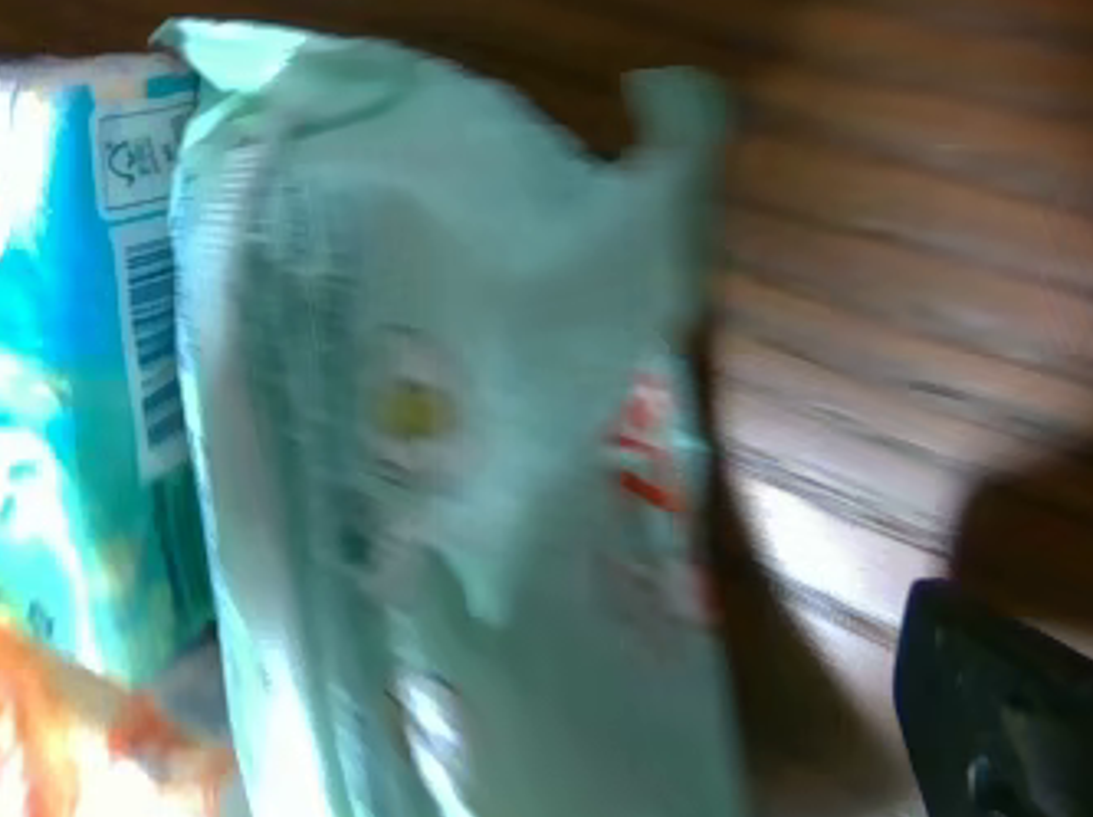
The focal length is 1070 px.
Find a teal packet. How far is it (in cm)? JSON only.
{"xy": [444, 270], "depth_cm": 10.3}
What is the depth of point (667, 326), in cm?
10.7
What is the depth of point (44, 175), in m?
0.115
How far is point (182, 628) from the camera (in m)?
0.139
